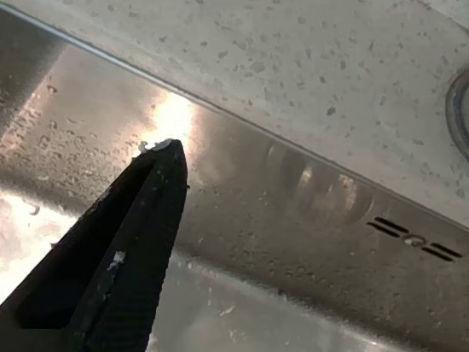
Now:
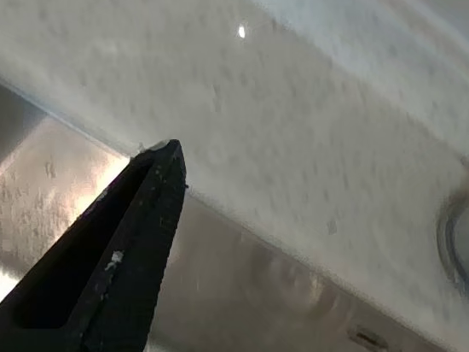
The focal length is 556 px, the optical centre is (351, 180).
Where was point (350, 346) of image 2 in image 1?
[373, 235]
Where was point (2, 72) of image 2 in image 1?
out of view
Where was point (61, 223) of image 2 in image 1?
[79, 144]
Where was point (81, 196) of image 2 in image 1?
[88, 111]
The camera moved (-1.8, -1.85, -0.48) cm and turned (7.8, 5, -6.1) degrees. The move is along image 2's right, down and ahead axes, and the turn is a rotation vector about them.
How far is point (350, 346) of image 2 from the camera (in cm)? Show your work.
In image 1: (373, 235)
Lens distortion: small
With the camera's turn undone = (373, 235) rotated by (-7.8, -5, 6.1) degrees = (314, 312)
Parallax in x = 314 - 350 = -36 px
Pixels from centre = 314 - 351 = -37 px
Depth = (focal length * move right - pixels from centre * move ahead) / parallax = (556 * (-1.8) - (-37) * (-0.48)) / (-36) = (-1000.8 - 17.76) / (-36) = -1018.56 / (-36) = 28.3 cm
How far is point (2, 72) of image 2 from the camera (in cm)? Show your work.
In image 1: out of view, so can't triangulate
Estimated depth: about 19.9 cm
